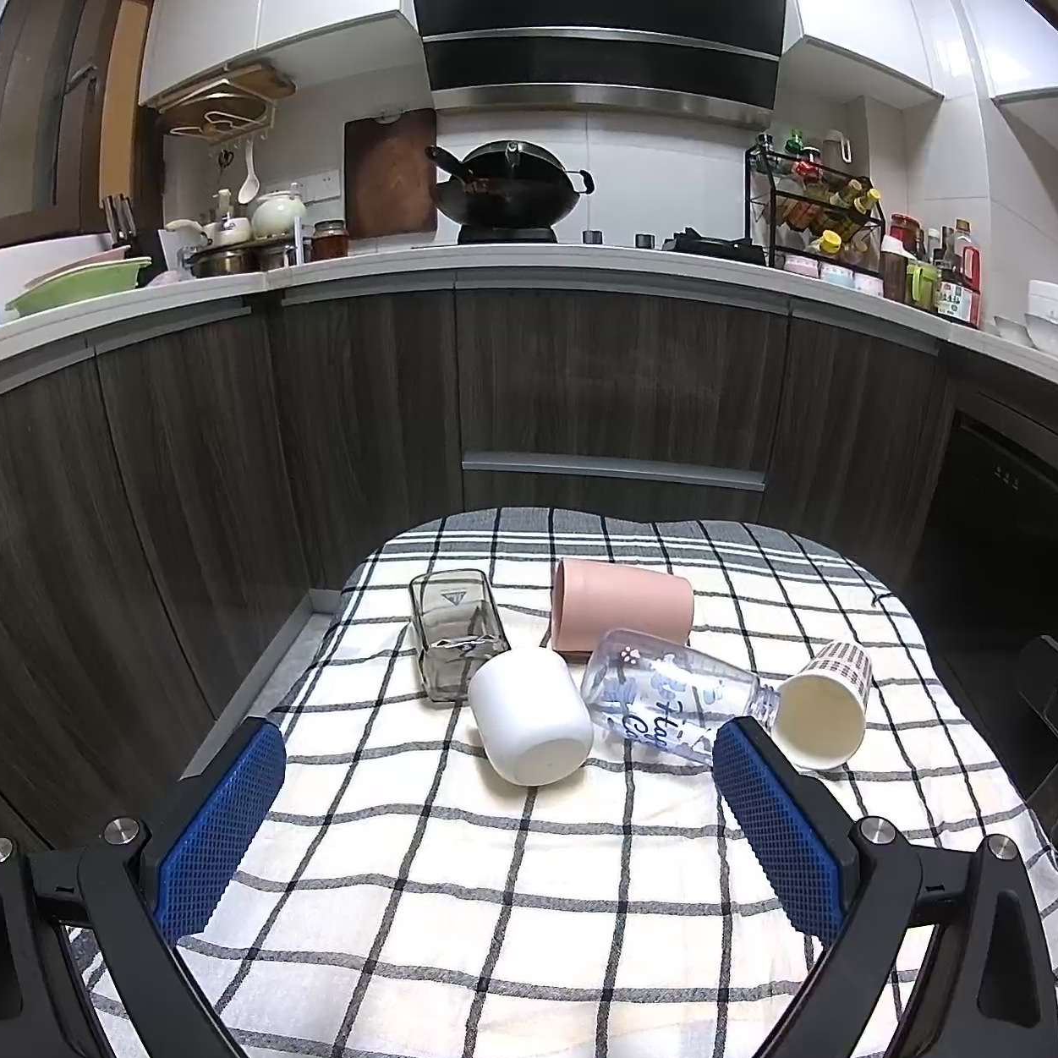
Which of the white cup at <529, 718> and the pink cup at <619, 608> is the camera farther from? the pink cup
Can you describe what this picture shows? A two-fingered gripper with blue pads reaches over several cups and containers lying on a checked cloth in a kitchen with dark wood-grain cabinets.
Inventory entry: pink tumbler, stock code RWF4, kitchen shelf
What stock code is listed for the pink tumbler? RWF4
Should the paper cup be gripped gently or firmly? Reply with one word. Gently
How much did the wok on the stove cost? Can't tell from the photo
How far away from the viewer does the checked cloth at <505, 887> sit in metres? approx. 0.242 m
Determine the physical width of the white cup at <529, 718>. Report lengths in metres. approx. 0.062 m
